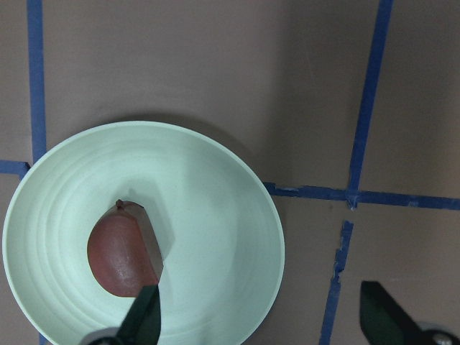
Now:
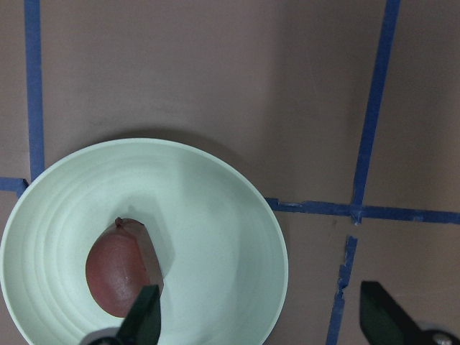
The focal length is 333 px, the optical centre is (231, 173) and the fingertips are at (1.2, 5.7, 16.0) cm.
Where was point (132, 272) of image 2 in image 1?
[133, 252]
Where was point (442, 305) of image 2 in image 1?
[437, 289]
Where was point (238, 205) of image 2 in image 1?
[237, 190]
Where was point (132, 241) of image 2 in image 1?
[133, 222]
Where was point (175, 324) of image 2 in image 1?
[175, 306]
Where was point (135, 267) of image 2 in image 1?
[136, 247]
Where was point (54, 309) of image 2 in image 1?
[56, 290]
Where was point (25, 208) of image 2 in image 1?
[27, 190]
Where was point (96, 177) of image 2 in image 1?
[97, 160]
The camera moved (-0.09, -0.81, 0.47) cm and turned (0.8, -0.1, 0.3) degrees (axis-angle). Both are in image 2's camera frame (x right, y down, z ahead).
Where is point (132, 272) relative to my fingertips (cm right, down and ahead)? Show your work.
Same point in image 1: (133, 252)
Lens distortion: small
Without the rotation = (133, 252) rotated by (-0.8, 0.1, -0.3) degrees = (134, 257)
Shift in y = 257 - 272 = -15 px
Pixels from centre = 257 - 173 = 84 px
Depth = (focal length × move down - pixels from centre × move ahead) / shift = (333 × (-0.81) - 84 × 0.47) / (-15) = (-269.73 - 39.48) / (-15) = -309.21 / (-15) = 20.6 cm
Right of the camera = (x - centre x) × depth / focal length = (132 - 231) × 20.6 / 333 = -6.1 cm
Down from the camera = (y - centre y) × depth / focal length = (272 - 173) × 20.6 / 333 = 6.1 cm
From the fingertips = (right, down, depth) - fingertips = (-6.1, 6.1, 20.6) - (1.2, 5.7, 16.0) = (-7.3, 0.4, 4.6) cm
Between the fingers? no
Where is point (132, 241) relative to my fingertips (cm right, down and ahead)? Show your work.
Same point in image 1: (133, 222)
Lens distortion: small
Without the rotation = (133, 222) rotated by (-0.8, 0.1, -0.3) degrees = (134, 227)
Shift in y = 227 - 241 = -14 px
Pixels from centre = 227 - 173 = 54 px
Depth = (focal length × move down - pixels from centre × move ahead) / shift = (333 × (-0.81) - 54 × 0.47) / (-14) = (-269.73 - 25.38) / (-14) = -295.11 / (-14) = 21.1 cm
Right of the camera = (x - centre x) × depth / focal length = (132 - 231) × 21.1 / 333 = -6.3 cm
Down from the camera = (y - centre y) × depth / focal length = (241 - 173) × 21.1 / 333 = 4.3 cm
From the fingertips = (right, down, depth) - fingertips = (-6.3, 4.3, 21.1) - (1.2, 5.7, 16.0) = (-7.5, -1.4, 5.1) cm
Between the fingers? no
